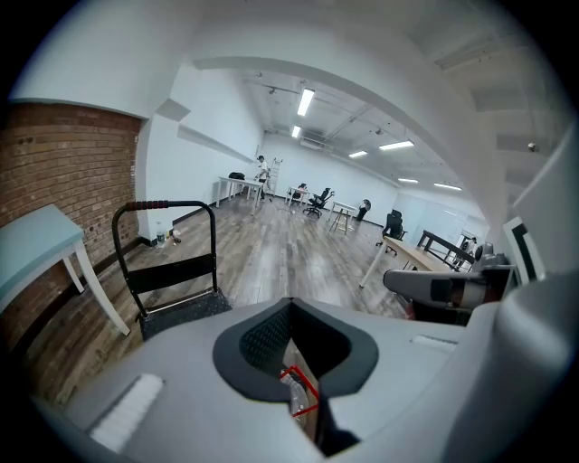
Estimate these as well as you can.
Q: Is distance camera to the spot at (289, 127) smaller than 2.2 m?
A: no
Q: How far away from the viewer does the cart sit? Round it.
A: The camera is 0.5 m from the cart.
